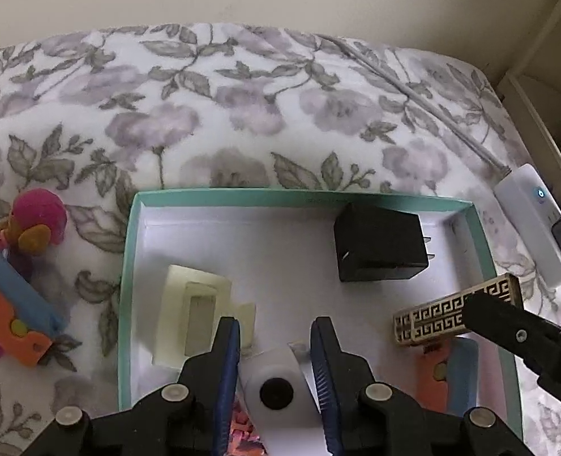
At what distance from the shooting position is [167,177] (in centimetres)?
22.7

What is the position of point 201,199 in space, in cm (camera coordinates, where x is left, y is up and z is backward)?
(4.6, 1.7, -19.8)

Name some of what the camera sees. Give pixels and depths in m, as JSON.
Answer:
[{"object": "orange-blue toy", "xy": [451, 375], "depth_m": 0.161}, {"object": "black round button", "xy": [279, 395], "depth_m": 0.093}, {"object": "teal-rimmed white box", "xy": [125, 303], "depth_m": 0.158}, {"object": "gold bar", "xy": [449, 312], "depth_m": 0.166}, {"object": "cream plug", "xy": [195, 312], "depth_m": 0.162}, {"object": "black plug adapter", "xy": [377, 242], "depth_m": 0.198}]

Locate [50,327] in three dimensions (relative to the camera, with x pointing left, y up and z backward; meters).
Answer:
(0.123, -0.052, -0.152)

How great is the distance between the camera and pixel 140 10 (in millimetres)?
301

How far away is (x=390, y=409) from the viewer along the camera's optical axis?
0.222 feet

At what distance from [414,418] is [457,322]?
0.114 meters

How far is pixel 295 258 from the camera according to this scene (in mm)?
214

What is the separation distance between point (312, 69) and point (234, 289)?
22.3 centimetres

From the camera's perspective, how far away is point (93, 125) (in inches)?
9.24

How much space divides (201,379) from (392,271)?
150 mm

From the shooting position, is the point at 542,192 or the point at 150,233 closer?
the point at 150,233

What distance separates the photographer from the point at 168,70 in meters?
0.275

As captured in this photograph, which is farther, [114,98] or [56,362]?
[114,98]

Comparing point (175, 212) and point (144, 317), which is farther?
point (175, 212)

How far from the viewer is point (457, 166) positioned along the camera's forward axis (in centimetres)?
28.7

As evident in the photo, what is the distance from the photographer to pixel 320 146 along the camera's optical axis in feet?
0.866

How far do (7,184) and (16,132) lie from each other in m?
0.051
